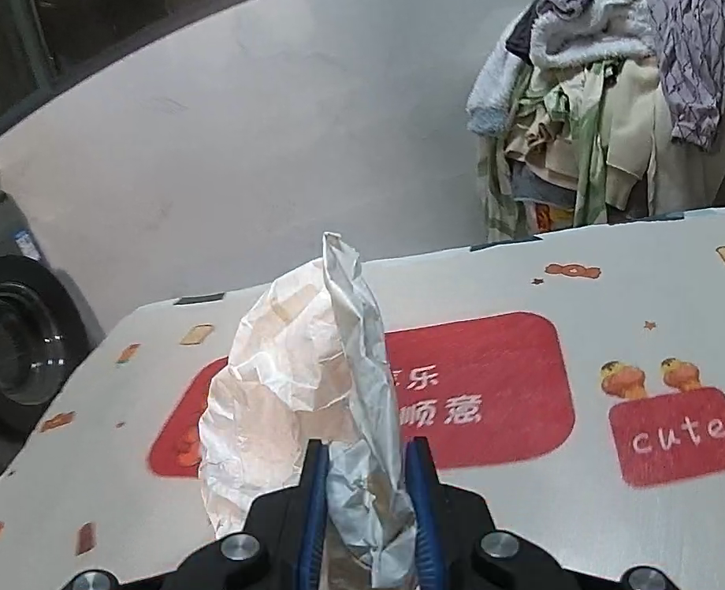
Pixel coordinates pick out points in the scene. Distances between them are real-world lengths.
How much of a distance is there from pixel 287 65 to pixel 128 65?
1.373 feet

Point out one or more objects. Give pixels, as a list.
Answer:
- crumpled paper wrapper (303, 399)

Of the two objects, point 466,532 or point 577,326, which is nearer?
point 466,532

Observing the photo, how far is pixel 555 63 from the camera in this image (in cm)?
75.9

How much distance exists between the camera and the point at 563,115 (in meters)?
0.750

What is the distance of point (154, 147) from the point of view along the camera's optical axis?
115.8 centimetres

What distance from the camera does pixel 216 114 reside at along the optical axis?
113.8 centimetres

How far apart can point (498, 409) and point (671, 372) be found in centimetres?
14.1

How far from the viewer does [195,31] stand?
1033 millimetres

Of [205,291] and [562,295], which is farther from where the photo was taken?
[205,291]

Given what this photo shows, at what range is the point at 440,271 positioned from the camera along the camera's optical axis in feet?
1.853

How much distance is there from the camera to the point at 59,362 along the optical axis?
44.76 inches

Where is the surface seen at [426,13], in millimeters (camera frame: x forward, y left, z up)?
(1053, -156, 703)

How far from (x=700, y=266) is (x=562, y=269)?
0.506 ft

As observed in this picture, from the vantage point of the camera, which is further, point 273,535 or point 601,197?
point 601,197

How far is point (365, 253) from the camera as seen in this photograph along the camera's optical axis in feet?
4.355

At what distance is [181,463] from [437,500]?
375mm

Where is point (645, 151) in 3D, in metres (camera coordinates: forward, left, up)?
(0.646, -0.440, 0.233)
